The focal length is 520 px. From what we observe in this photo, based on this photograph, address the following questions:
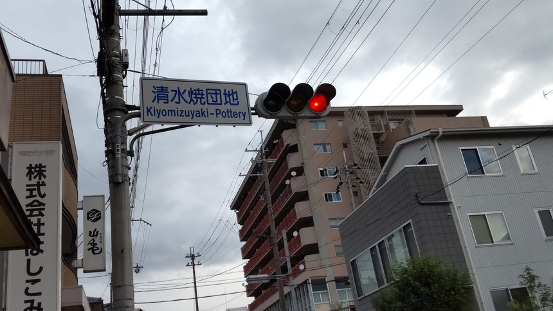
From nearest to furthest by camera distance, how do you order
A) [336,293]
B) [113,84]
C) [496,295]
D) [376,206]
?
[113,84] < [496,295] < [376,206] < [336,293]

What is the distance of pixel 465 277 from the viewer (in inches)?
720

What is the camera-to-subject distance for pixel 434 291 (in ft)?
57.1

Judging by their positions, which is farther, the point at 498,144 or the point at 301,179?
the point at 301,179

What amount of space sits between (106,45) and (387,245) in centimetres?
1788

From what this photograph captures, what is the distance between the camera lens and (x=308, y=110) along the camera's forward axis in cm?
743

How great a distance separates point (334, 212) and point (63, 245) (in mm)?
27487

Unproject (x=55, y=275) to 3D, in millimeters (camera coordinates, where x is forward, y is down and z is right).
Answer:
(9791, 2315, -4239)

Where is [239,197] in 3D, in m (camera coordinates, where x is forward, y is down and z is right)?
(67.10, 5.46, -4.79)

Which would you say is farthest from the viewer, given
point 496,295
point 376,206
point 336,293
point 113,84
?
point 336,293

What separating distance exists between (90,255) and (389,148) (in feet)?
109

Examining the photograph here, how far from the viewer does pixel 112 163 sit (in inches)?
292

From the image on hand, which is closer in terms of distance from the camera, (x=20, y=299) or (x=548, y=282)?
(x=20, y=299)

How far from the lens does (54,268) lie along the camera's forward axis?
9.80 m

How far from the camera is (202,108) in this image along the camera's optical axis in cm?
740

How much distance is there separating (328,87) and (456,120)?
40.4 meters

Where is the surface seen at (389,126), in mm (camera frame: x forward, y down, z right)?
(44700, -2480, 9588)

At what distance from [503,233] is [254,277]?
509 inches

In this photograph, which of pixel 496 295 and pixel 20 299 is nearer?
pixel 20 299

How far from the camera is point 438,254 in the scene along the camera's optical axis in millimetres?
20020

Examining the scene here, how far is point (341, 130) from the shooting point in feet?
151

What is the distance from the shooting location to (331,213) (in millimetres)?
43131

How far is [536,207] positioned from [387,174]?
23.2 ft
